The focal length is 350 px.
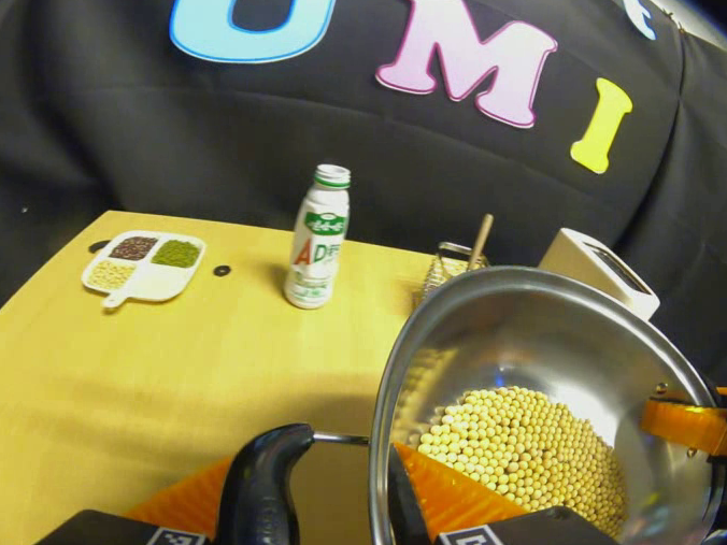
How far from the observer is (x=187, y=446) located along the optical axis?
0.238 metres

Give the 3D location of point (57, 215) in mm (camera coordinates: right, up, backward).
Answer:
(-641, 158, -508)

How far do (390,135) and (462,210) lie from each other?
0.237m

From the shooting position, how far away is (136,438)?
0.224m

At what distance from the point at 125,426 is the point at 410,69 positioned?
73.9 centimetres

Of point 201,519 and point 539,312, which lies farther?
point 539,312

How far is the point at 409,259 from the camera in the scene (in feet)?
2.139

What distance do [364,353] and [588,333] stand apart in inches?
10.26

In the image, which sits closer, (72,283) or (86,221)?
(72,283)

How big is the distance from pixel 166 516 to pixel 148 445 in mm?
232

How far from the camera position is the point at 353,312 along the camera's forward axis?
0.470 meters

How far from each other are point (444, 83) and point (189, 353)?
0.672 metres

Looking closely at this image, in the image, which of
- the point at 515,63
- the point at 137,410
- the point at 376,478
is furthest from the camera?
the point at 515,63

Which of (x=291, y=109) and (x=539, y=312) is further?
(x=291, y=109)

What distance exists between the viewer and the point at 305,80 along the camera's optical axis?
531mm

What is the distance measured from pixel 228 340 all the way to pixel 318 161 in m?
0.429

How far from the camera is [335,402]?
329 mm

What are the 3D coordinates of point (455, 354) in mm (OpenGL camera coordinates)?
(57, -56, -201)

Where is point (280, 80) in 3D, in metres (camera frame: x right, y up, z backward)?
(-0.137, 0.401, -0.521)

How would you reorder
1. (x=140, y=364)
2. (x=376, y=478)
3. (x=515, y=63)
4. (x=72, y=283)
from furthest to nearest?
(x=515, y=63), (x=72, y=283), (x=140, y=364), (x=376, y=478)

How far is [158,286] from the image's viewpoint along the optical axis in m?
0.387

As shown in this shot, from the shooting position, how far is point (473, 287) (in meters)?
0.188

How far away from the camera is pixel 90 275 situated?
361mm
